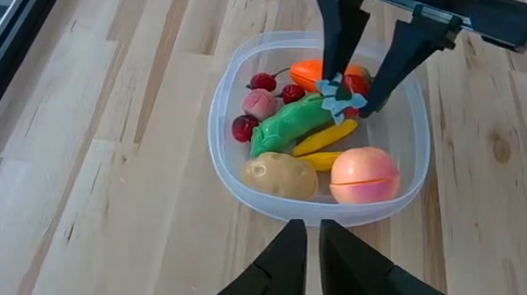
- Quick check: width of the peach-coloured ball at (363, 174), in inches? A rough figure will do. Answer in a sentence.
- A gripper closing on the peach-coloured ball at (363, 174) needs an opening of about 2 in.
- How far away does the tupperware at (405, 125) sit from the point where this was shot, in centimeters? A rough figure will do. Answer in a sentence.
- The distance between the lens and the tupperware at (405, 125) is 34 cm.
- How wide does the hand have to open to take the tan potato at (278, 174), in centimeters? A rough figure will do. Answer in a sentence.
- The true width of the tan potato at (278, 174) is 3 cm.
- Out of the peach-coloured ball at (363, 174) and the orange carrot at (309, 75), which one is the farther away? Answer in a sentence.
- Of the peach-coloured ball at (363, 174) and the orange carrot at (309, 75), the one with the larger depth is the orange carrot.
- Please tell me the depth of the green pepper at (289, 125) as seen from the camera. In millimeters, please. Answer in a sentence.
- The green pepper at (289, 125) has a depth from the camera of 293 mm.
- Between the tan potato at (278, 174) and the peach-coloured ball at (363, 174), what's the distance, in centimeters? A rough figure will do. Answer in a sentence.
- The tan potato at (278, 174) and the peach-coloured ball at (363, 174) sit about 6 cm from each other.
